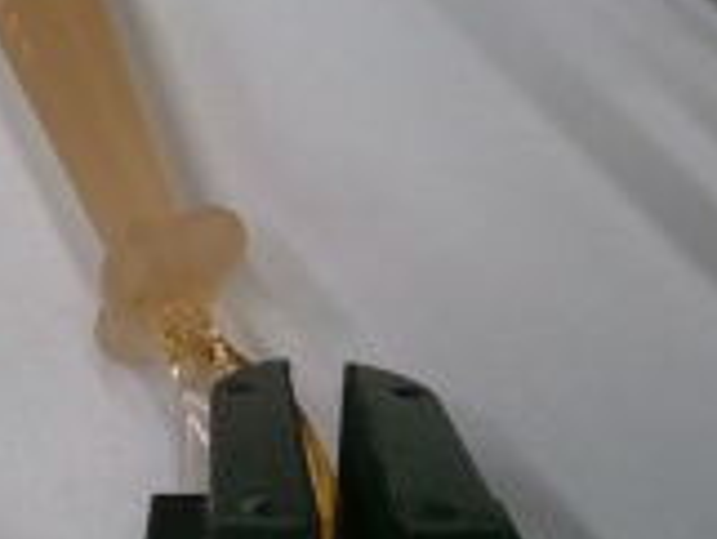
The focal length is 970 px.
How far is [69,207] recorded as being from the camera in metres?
0.135

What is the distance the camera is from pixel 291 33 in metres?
0.152

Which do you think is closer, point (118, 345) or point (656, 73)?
point (118, 345)

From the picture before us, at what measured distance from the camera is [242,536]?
2.75 inches

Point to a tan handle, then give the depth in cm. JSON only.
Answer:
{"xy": [77, 82], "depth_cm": 13.5}

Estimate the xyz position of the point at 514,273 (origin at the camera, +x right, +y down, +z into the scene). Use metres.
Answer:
(0.020, 0.001, 0.132)

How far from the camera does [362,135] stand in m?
0.143

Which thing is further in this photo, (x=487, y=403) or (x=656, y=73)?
(x=656, y=73)

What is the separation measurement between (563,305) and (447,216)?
0.020 meters

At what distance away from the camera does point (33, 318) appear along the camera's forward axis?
5.12 inches

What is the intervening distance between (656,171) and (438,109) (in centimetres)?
3.1

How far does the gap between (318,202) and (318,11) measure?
0.112 feet

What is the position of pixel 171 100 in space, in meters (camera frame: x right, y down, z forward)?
(-0.028, -0.025, 0.144)

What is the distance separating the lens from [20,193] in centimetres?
13.9

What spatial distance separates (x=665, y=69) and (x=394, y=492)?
9.3 cm

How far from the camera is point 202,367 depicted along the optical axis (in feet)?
0.386

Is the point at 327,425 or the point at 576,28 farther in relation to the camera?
the point at 576,28

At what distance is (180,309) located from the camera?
0.121 m
